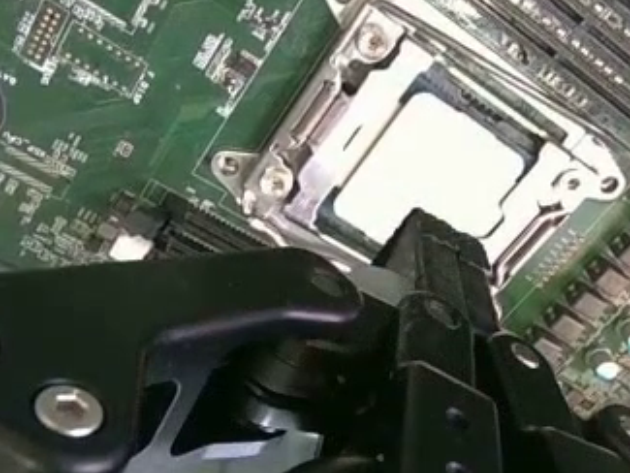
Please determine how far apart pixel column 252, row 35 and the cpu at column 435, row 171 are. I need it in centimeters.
around 6 cm
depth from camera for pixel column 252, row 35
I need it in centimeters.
around 20 cm
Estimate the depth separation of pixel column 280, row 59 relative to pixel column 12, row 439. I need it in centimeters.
around 14 cm
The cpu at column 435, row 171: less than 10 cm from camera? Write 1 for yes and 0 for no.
0
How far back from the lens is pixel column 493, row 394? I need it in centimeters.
around 11 cm
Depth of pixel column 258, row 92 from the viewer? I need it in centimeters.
around 21 cm
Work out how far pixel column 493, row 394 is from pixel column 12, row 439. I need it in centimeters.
around 7 cm
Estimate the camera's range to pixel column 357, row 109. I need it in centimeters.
around 20 cm
